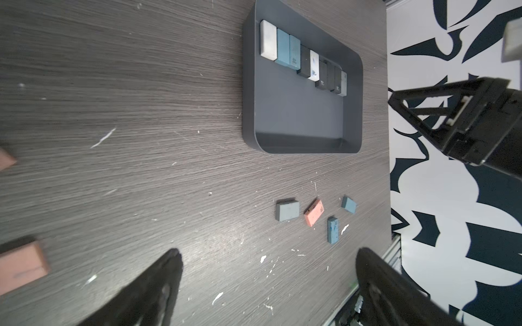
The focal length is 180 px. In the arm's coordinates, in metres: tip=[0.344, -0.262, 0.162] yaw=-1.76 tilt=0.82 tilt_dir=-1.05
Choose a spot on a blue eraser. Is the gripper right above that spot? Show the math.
Blue eraser: at (332, 221)
Where the gripper would land: (186, 207)
Error right in the image ≈ 0.288 m
Error up in the image ≈ -0.066 m
Image right, in the arm's axes = (cos(yaw), sin(yaw)) = (cos(-1.76), sin(-1.76)) = (-0.188, -0.982)
Image up, in the arm's axes = (-sin(yaw), cos(yaw)) = (0.982, -0.188)
Move = error right × image right + error up × image up = 0.288 × (-0.188, -0.982) + (-0.066) × (0.982, -0.188) = (-0.119, -0.270) m
Target = tip + move = (0.344, -0.262) + (-0.119, -0.270) = (0.225, -0.532) m
Length of the move = √((-0.119)² + (-0.270)²) = 0.295 m
Lined up (within 0.02 m)? 0.295 ≥ 0.02, so no
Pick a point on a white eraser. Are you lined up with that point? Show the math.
White eraser: at (269, 30)
Where the gripper would land: (186, 207)
Error right in the image ≈ 0.103 m
Error up in the image ≈ 0.224 m
Image right, in the arm's axes = (cos(yaw), sin(yaw)) = (cos(-1.76), sin(-1.76)) = (-0.188, -0.982)
Image up, in the arm's axes = (-sin(yaw), cos(yaw)) = (0.982, -0.188)
Move = error right × image right + error up × image up = 0.103 × (-0.188, -0.982) + 0.224 × (0.982, -0.188) = (0.201, -0.143) m
Target = tip + move = (0.344, -0.262) + (0.201, -0.143) = (0.545, -0.405) m
Length of the move = √(0.201² + (-0.143)²) = 0.247 m
Lined up (within 0.02 m)? 0.247 ≥ 0.02, so no
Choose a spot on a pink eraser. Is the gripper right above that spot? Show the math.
Pink eraser: at (314, 212)
Where the gripper would land: (186, 207)
Error right in the image ≈ 0.224 m
Error up in the image ≈ -0.039 m
Image right, in the arm's axes = (cos(yaw), sin(yaw)) = (cos(-1.76), sin(-1.76)) = (-0.188, -0.982)
Image up, in the arm's axes = (-sin(yaw), cos(yaw)) = (0.982, -0.188)
Move = error right × image right + error up × image up = 0.224 × (-0.188, -0.982) + (-0.039) × (0.982, -0.188) = (-0.080, -0.213) m
Target = tip + move = (0.344, -0.262) + (-0.080, -0.213) = (0.264, -0.475) m
Length of the move = √((-0.080)² + (-0.213)²) = 0.228 m
Lined up (within 0.02 m)? 0.228 ≥ 0.02, so no
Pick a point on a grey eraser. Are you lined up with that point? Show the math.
Grey eraser: at (287, 209)
Where the gripper would land: (186, 207)
Error right in the image ≈ 0.153 m
Error up in the image ≈ -0.024 m
Image right, in the arm's axes = (cos(yaw), sin(yaw)) = (cos(-1.76), sin(-1.76)) = (-0.188, -0.982)
Image up, in the arm's axes = (-sin(yaw), cos(yaw)) = (0.982, -0.188)
Move = error right × image right + error up × image up = 0.153 × (-0.188, -0.982) + (-0.024) × (0.982, -0.188) = (-0.052, -0.146) m
Target = tip + move = (0.344, -0.262) + (-0.052, -0.146) = (0.292, -0.408) m
Length of the move = √((-0.052)² + (-0.146)²) = 0.155 m
Lined up (within 0.02 m)? 0.155 ≥ 0.02, so no
